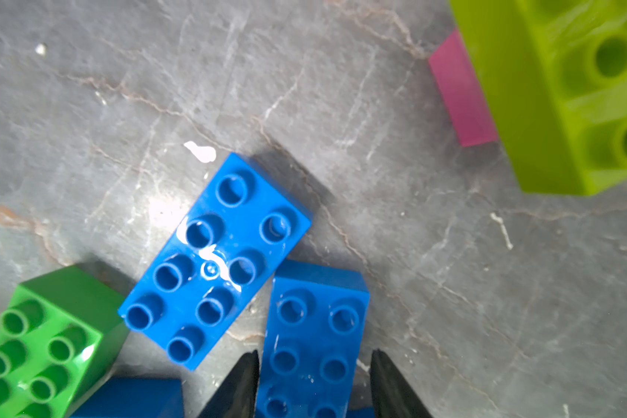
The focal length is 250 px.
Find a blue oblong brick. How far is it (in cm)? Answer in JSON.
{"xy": [316, 327], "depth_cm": 8.2}
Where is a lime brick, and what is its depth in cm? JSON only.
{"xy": [582, 97], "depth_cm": 5.2}
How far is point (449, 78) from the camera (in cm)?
8.1
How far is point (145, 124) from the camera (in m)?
0.092
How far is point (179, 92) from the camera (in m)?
0.090
